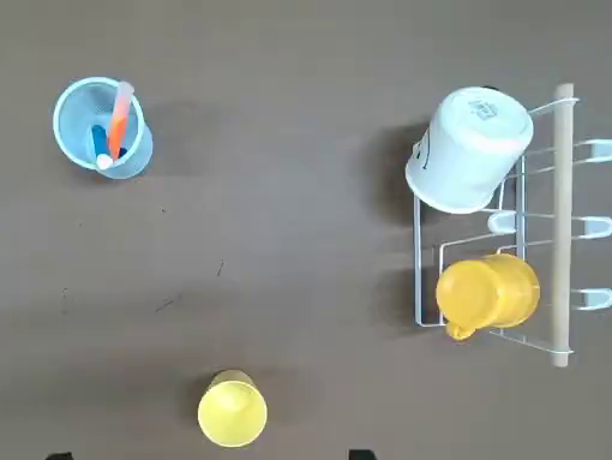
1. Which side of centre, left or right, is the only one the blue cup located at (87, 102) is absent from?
Right.
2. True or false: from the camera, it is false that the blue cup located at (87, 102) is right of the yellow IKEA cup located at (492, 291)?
True.
